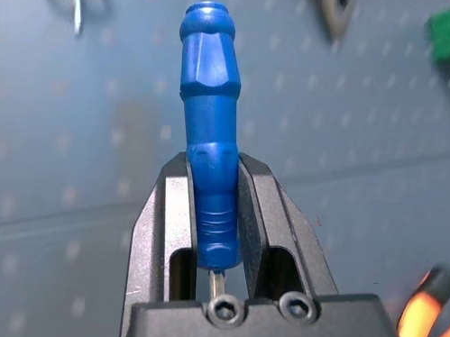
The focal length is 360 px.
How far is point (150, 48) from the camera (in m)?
0.184
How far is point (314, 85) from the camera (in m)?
0.228
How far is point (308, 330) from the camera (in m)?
0.085
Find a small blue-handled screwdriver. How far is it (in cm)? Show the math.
Pixel: (209, 77)
Edge pixels: (187, 148), (236, 148)
Size in pixels = 236 - 187 = 49 px
Actual size ~ 2.4 cm
Distance from the camera = focal length * actual size / size in pixels = 360 * 2.4 / 49 = 17.6 cm
